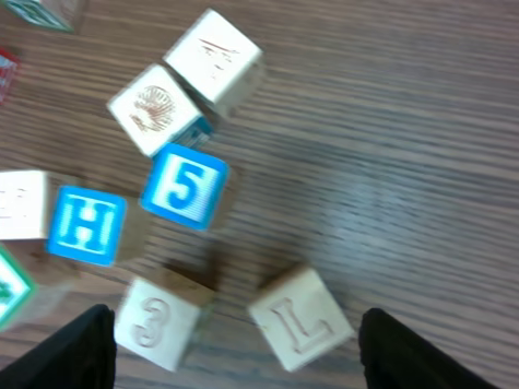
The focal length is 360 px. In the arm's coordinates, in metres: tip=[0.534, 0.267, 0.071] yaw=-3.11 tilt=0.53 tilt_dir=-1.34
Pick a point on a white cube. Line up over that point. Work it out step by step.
White cube: at (296, 313)
Spot straight below the gripper: (259, 293)
Error right in the picture ~ 0.015 m
Error up in the picture ~ -0.006 m
Picture right, in the arm's axes = (cos(yaw), sin(yaw)) = (cos(-3.11), sin(-3.11)) = (-1.000, -0.032)
Picture up, in the arm's axes = (-sin(yaw), cos(yaw)) = (0.032, -1.000)
Move = error right * picture right + error up * picture up = 0.015 * (-1.000, -0.032) + (-0.006) * (0.032, -1.000) = (-0.015, 0.006) m
Target = tip + move = (0.534, 0.267) + (-0.015, 0.006) = (0.519, 0.273) m
Length of the move = sqrt((-0.015)**2 + 0.006**2) = 0.016 m
Already lined up (within 0.02 m)? 0.016 < 0.02, so yes
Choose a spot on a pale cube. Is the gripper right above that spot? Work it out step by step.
Pale cube: at (216, 58)
Spot straight below the gripper: (259, 293)
Error right in the picture ~ -0.018 m
Error up in the picture ~ 0.097 m
Picture right, in the arm's axes = (cos(yaw), sin(yaw)) = (cos(-3.11), sin(-3.11)) = (-1.000, -0.032)
Picture up, in the arm's axes = (-sin(yaw), cos(yaw)) = (0.032, -1.000)
Move = error right * picture right + error up * picture up = -0.018 * (-1.000, -0.032) + 0.097 * (0.032, -1.000) = (0.021, -0.096) m
Target = tip + move = (0.534, 0.267) + (0.021, -0.096) = (0.555, 0.171) m
Length of the move = sqrt(0.021**2 + (-0.096)**2) = 0.098 m
Lined up (within 0.02 m)? 0.098 >= 0.02, so no
